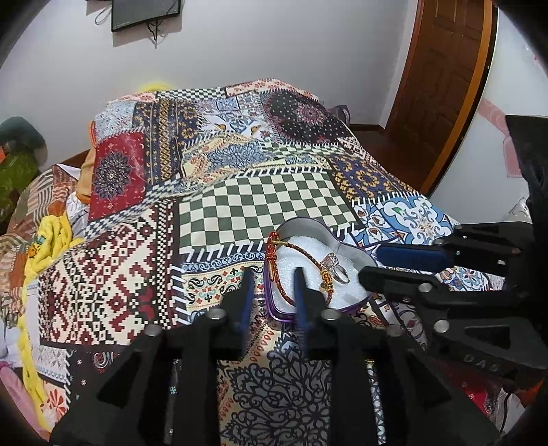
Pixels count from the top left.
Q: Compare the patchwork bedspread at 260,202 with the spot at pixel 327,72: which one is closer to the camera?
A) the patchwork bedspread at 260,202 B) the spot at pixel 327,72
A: A
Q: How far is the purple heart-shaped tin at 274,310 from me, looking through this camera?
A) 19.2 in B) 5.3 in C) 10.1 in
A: B
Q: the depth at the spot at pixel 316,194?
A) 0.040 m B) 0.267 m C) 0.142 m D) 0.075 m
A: B
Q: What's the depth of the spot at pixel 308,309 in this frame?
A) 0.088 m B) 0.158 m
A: A
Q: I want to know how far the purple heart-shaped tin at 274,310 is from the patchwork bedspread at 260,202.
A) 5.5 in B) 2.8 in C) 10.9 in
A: A
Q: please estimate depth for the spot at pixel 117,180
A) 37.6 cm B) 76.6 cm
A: A
